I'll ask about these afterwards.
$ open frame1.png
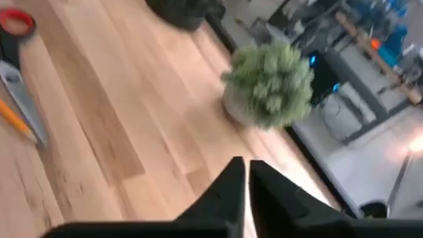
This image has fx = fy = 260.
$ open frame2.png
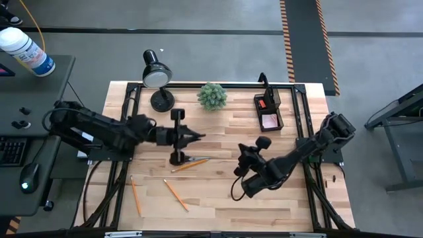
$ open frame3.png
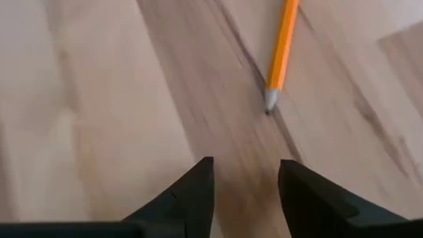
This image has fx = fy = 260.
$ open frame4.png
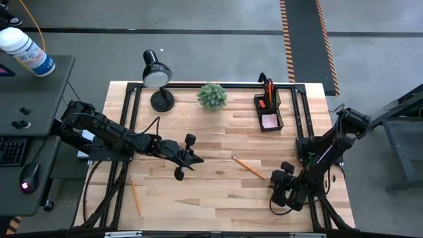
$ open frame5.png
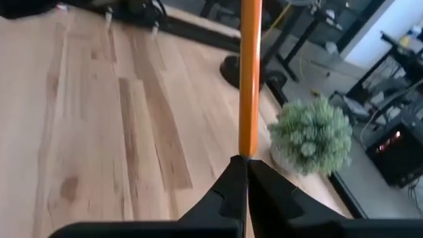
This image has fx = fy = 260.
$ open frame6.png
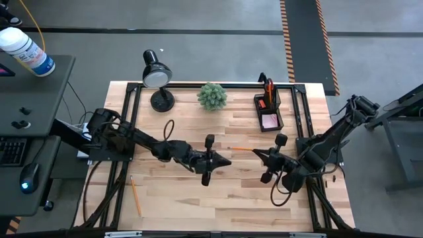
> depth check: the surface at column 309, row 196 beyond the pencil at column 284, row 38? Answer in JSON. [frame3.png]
{"result": false}
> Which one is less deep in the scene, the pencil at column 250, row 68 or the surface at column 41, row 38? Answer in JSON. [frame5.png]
{"result": "pencil at column 250, row 68"}
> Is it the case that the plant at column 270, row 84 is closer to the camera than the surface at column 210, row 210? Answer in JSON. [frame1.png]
{"result": false}
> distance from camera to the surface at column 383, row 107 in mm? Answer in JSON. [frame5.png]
{"result_mm": 3154}
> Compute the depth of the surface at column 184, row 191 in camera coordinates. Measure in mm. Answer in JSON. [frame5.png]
{"result_mm": 353}
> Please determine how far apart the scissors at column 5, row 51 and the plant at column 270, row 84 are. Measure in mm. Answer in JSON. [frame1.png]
{"result_mm": 302}
